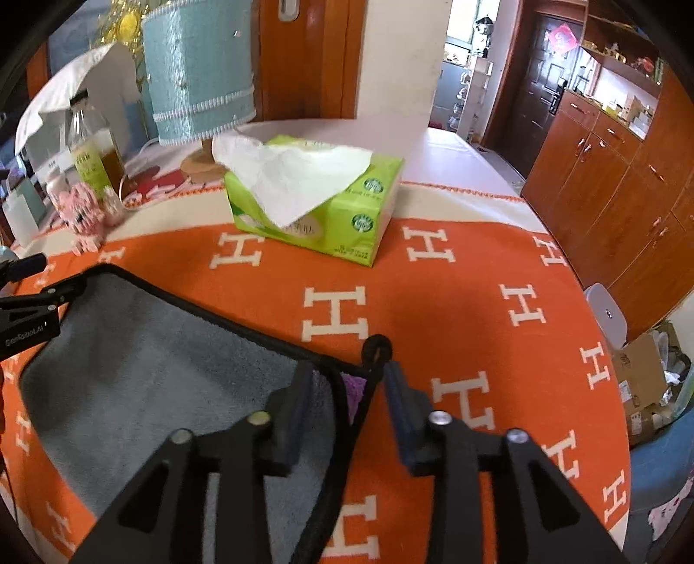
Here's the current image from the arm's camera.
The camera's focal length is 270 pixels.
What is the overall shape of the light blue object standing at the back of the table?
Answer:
Roughly cylindrical
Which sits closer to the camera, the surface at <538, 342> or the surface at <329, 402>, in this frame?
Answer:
surface at <329, 402>
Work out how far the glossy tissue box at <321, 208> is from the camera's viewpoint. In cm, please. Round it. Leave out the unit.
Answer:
17
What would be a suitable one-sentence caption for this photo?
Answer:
A robot's black grippers reach toward a folded grey cloth on a table in a home.
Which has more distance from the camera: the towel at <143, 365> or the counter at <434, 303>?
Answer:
counter
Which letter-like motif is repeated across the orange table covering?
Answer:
A cream letter H
